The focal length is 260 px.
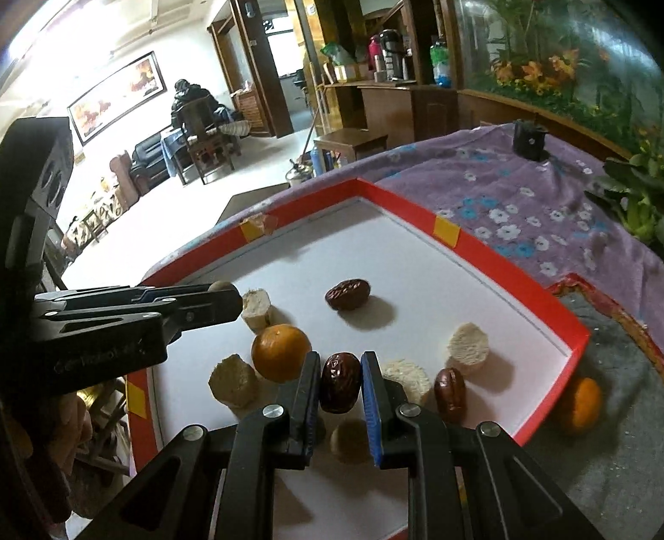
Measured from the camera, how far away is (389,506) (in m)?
0.08

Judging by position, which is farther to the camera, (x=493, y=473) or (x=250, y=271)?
(x=250, y=271)

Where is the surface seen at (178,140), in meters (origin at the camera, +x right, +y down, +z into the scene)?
(-1.881, -1.646, 2.572)

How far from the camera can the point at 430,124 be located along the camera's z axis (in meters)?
1.23

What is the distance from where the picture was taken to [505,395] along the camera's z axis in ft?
0.36

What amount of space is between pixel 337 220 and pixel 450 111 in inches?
53.17

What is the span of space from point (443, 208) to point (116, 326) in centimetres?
28.4

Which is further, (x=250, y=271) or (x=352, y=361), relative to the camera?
(x=250, y=271)

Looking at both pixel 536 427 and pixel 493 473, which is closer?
pixel 493 473

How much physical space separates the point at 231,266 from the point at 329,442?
181mm

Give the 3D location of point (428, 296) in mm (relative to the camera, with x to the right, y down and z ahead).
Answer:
(67, 17, 173)

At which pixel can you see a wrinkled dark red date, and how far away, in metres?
(339, 383), 0.099 metres

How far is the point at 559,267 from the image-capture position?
173 millimetres

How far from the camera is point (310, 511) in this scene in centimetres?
8.6

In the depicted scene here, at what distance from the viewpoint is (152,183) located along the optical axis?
325.5 cm

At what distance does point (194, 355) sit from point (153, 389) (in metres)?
0.04

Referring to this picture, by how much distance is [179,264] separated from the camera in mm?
224

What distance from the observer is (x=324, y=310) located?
179mm

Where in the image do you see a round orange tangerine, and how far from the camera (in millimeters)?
(281, 353), 126 millimeters
